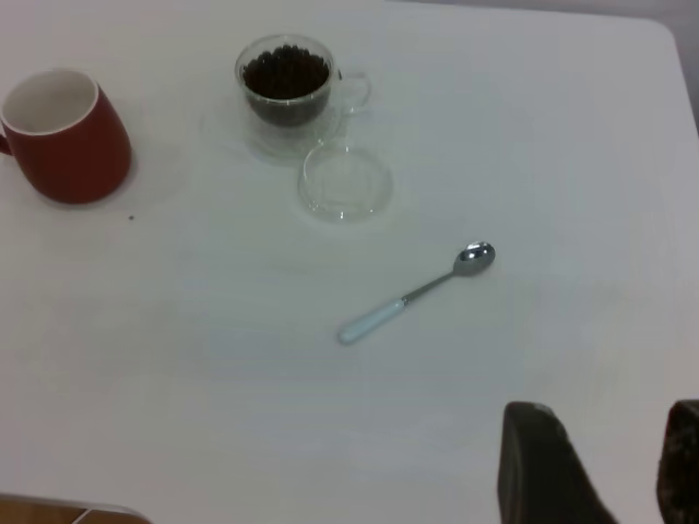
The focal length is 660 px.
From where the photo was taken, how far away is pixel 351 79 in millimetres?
661

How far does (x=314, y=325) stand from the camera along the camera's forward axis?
51.9cm

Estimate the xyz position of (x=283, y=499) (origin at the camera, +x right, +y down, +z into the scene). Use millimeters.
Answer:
(-41, 157, 451)

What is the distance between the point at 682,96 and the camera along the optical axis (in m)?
0.648

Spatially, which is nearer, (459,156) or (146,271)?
(146,271)

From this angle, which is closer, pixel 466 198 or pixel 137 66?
pixel 466 198

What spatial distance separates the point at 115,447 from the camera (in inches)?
18.44

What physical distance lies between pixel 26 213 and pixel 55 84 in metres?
0.112

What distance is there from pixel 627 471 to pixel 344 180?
0.322 meters

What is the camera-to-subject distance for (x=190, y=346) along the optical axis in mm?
509

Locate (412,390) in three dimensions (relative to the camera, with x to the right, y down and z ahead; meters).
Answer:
(0.051, 0.091, 0.492)

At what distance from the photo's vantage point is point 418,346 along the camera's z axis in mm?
510

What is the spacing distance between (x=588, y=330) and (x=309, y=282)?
0.221 m

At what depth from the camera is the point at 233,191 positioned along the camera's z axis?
58.8 centimetres

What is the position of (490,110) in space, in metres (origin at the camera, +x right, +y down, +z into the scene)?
(0.141, -0.151, 0.639)

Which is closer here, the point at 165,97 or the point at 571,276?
the point at 571,276

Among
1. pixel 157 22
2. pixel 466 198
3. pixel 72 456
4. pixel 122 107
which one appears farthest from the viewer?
pixel 157 22

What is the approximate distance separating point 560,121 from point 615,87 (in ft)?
0.246

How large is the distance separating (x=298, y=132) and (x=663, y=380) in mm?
370

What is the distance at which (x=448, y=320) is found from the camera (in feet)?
1.711

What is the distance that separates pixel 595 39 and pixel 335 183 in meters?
0.326

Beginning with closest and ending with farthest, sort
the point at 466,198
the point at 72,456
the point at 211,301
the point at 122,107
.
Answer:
the point at 72,456 < the point at 211,301 < the point at 466,198 < the point at 122,107

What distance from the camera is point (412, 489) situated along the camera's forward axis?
0.454m
